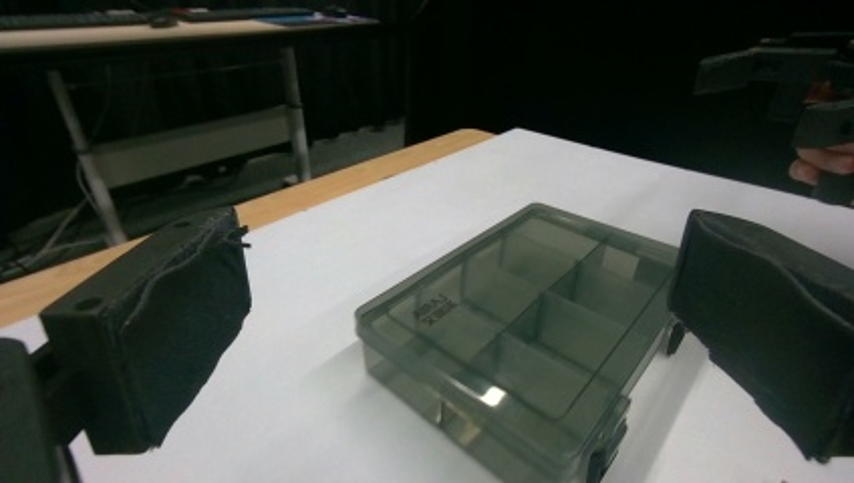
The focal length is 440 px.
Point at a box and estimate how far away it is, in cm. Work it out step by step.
Pixel: (510, 337)
Endpoints: (397, 284), (633, 381)
Apparent size = sqrt((633 - 397)^2 + (381 - 284)^2) = 255 px
Physical size ≈ 13.9 cm
Depth = focal length * physical size / apparent size = 440 * 13.9 / 255 = 24.0 cm
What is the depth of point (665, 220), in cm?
44.9
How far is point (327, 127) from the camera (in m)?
2.45
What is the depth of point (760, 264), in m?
0.07
